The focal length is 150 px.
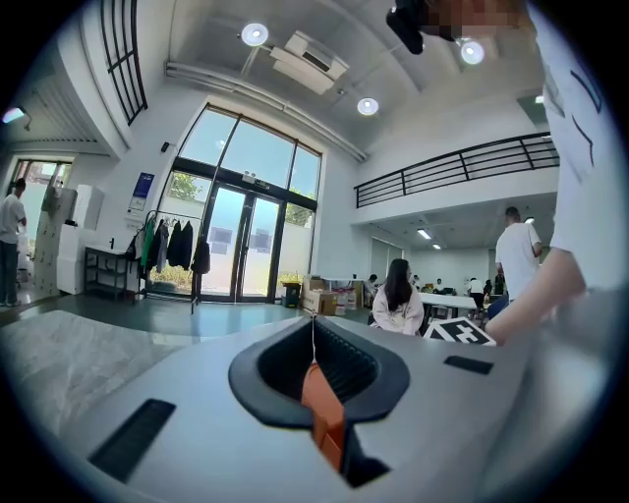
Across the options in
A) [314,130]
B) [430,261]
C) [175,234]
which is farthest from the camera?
[430,261]

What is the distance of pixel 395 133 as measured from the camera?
3.336 metres

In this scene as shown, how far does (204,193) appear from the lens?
238.9cm

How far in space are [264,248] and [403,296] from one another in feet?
9.128

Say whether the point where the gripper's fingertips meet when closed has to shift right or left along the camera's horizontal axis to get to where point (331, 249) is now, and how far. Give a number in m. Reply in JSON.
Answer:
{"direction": "right", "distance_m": 0.485}

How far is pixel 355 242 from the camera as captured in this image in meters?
4.384

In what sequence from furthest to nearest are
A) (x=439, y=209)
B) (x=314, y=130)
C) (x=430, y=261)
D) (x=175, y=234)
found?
(x=430, y=261) → (x=314, y=130) → (x=439, y=209) → (x=175, y=234)

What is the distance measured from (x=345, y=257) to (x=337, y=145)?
344.7 centimetres

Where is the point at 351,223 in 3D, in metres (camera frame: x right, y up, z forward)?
(1.144, 0.738, 4.294)

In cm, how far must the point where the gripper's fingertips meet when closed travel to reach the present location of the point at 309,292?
306.8

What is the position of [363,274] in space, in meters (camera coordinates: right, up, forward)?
(1.608, -0.847, 4.562)

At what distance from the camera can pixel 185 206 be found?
7.161 feet

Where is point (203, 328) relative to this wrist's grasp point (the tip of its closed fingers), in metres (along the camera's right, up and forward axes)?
(-1.405, -0.981, 1.400)

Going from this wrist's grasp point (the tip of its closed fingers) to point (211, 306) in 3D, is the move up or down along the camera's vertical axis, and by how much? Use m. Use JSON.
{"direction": "down", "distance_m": 0.998}

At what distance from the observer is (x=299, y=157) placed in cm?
371.8

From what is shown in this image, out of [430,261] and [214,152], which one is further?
[430,261]

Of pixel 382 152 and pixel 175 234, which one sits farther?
pixel 382 152

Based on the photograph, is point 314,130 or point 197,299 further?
point 314,130

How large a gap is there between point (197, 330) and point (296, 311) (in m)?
1.872

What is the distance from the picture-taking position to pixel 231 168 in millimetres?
2696

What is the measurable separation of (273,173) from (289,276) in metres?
2.517

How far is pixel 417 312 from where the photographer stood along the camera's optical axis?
993 mm

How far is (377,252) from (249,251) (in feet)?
14.248

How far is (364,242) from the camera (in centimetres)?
463.0

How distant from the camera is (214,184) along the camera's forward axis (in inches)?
97.78

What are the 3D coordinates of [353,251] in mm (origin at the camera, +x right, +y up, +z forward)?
(1206, -83, 4328)

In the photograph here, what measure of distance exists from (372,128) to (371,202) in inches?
107.56
